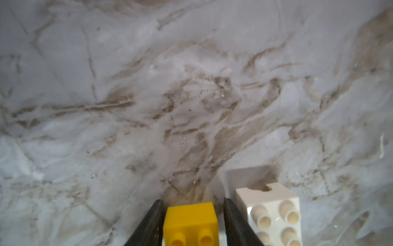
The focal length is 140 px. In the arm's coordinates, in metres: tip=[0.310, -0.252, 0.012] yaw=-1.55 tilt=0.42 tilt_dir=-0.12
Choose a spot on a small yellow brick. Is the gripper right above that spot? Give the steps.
Small yellow brick: at (190, 217)
Going straight down, the gripper lands at: (194, 206)
Gap right in the image ~ -0.003 m
Gap up in the image ~ 0.000 m
Image right, in the arm's axes = (cos(yaw), sin(yaw)) = (cos(-1.55), sin(-1.55)) = (0.021, -1.000)
Image up, in the arm's axes = (-sin(yaw), cos(yaw)) = (1.000, 0.021)
Move = gap right * image right + gap up * image up = -0.003 * (0.021, -1.000) + 0.000 * (1.000, 0.021) = (0.000, 0.003) m
New position = tip + move = (0.310, -0.252) + (0.000, 0.003) = (0.310, -0.249) m
Length of the move = sqrt(0.000**2 + 0.003**2) = 0.003 m
Lined up (within 0.02 m)? 0.003 < 0.02, so yes
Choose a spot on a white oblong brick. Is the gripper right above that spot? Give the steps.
White oblong brick: at (274, 209)
Going straight down, the gripper lands at: (194, 206)
Gap right in the image ~ 0.048 m
Gap up in the image ~ 0.005 m (measured parallel to the ground, though from here the point appears below the landing spot)
Image right, in the arm's axes = (cos(yaw), sin(yaw)) = (cos(-1.55), sin(-1.55)) = (0.021, -1.000)
Image up, in the arm's axes = (-sin(yaw), cos(yaw)) = (1.000, 0.021)
Move = gap right * image right + gap up * image up = 0.048 * (0.021, -1.000) + 0.005 * (1.000, 0.021) = (0.006, -0.048) m
New position = tip + move = (0.310, -0.252) + (0.006, -0.048) = (0.316, -0.300) m
Length of the move = sqrt(0.006**2 + (-0.048)**2) = 0.048 m
Lined up (within 0.02 m)? 0.048 >= 0.02, so no
